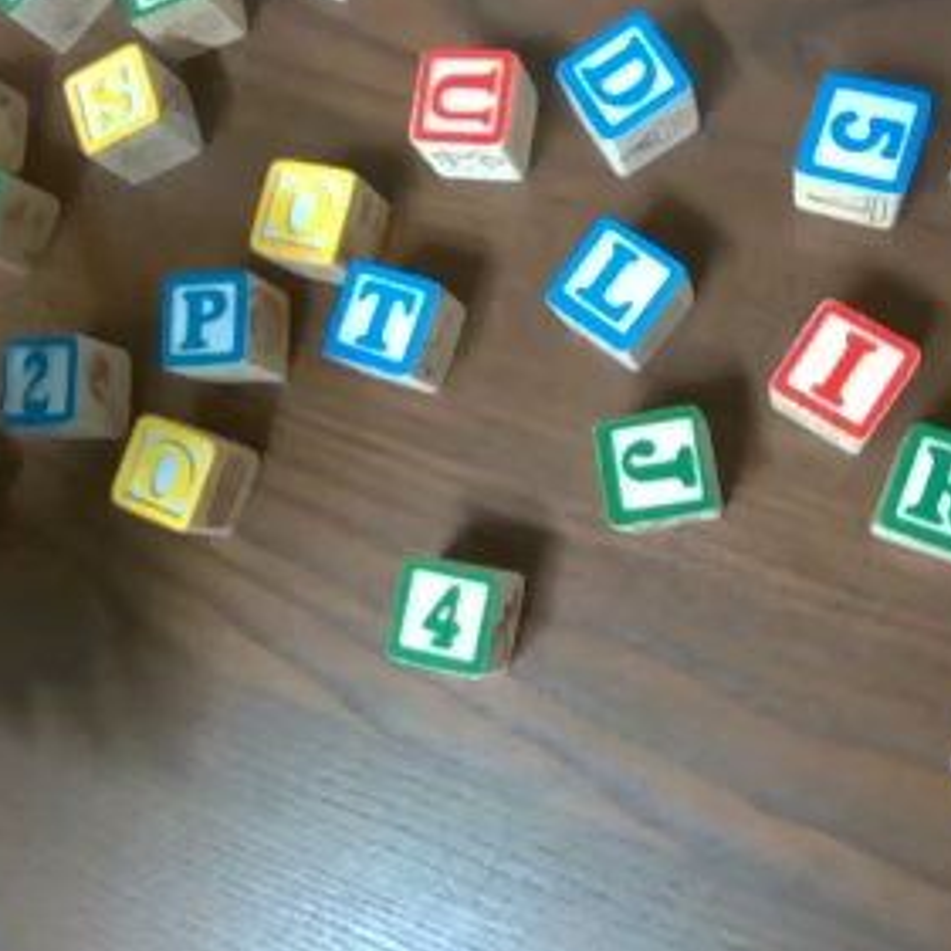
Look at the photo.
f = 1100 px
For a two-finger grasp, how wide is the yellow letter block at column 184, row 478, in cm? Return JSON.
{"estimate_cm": 4}
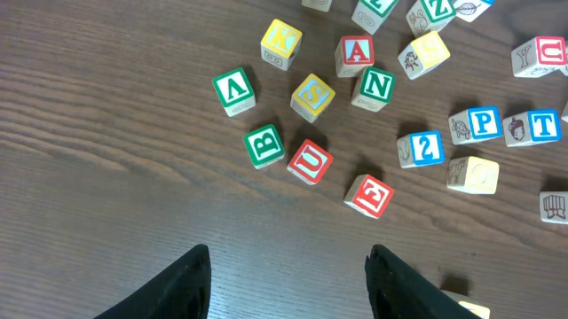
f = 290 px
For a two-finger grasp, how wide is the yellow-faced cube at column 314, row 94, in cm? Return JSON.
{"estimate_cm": 4}
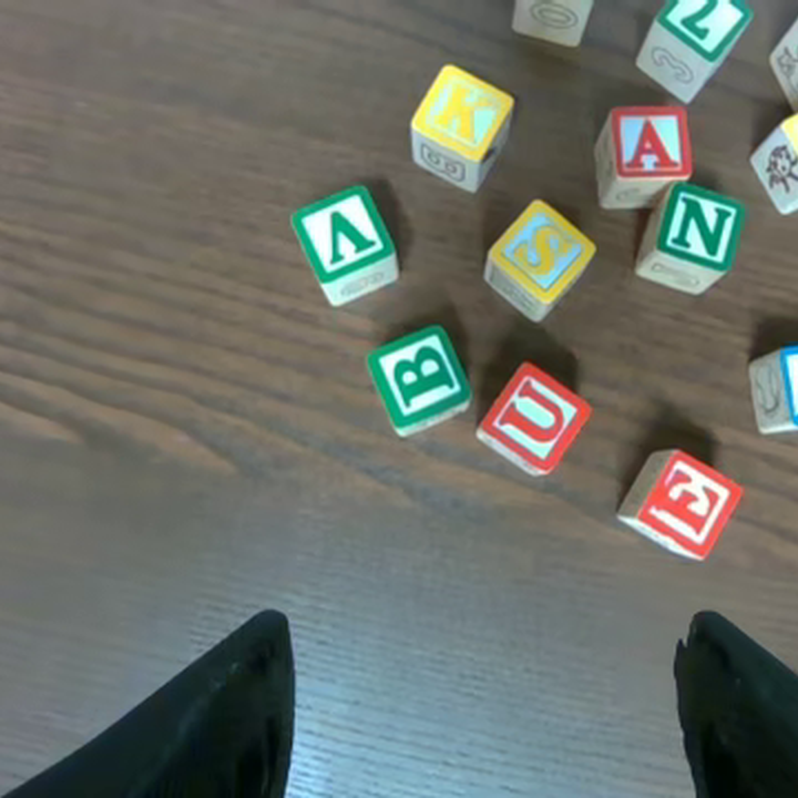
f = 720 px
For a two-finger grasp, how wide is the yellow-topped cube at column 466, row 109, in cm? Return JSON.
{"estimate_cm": 3}
